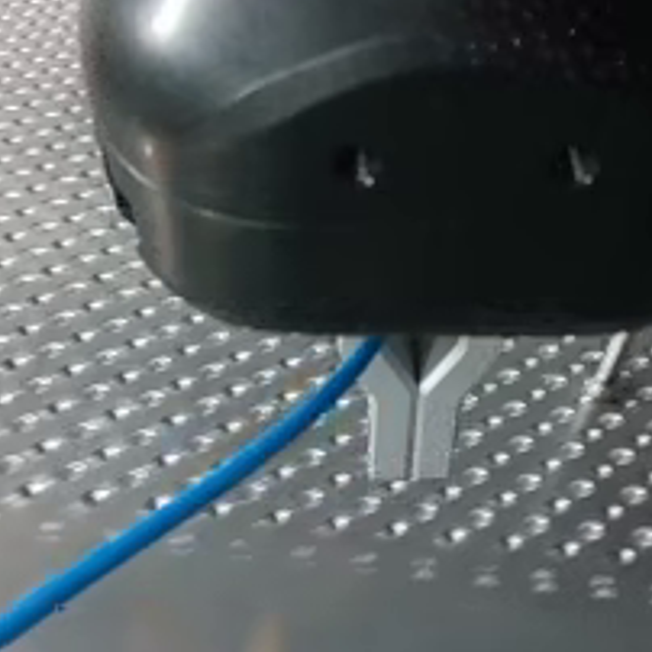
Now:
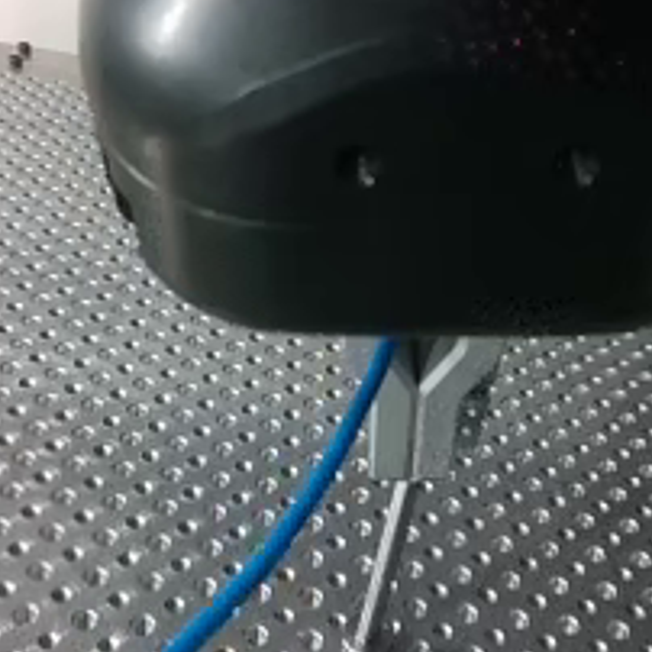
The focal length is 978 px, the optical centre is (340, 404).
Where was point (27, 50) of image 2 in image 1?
out of view
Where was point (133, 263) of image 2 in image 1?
hidden
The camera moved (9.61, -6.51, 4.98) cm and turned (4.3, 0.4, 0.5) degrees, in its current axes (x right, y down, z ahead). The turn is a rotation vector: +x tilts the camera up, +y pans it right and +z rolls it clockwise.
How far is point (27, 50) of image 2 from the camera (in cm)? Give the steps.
Match in image 1: out of view, so can't triangulate
Estimated depth ≈ 76.7 cm
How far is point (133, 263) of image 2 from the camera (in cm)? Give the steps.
Match in image 1: hidden, so can't triangulate
Estimated depth ≈ 54.2 cm
